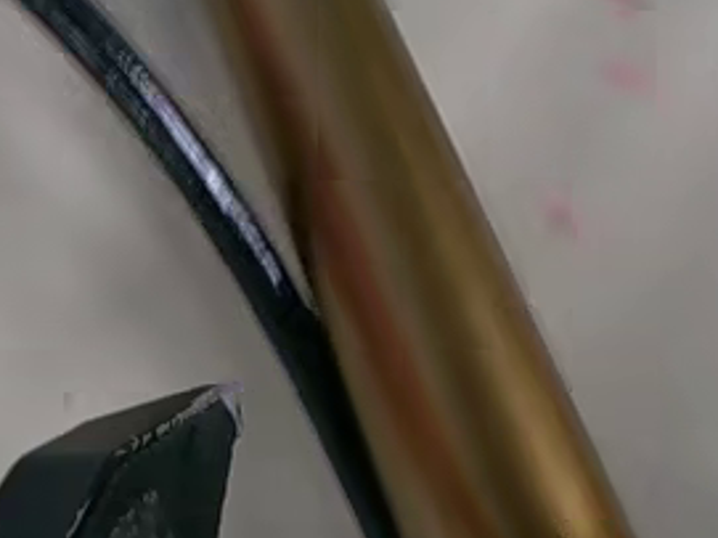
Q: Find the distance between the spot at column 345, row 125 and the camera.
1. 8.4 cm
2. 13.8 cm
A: 2
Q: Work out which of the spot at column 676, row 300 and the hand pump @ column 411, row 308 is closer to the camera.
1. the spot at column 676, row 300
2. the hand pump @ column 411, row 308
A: 2
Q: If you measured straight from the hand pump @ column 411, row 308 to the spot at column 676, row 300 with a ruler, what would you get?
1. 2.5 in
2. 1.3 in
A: 1
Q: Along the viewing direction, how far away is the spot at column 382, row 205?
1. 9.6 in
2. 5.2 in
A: 2
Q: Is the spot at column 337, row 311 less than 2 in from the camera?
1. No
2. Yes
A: 1
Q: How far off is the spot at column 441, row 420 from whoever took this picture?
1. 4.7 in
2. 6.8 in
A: 1
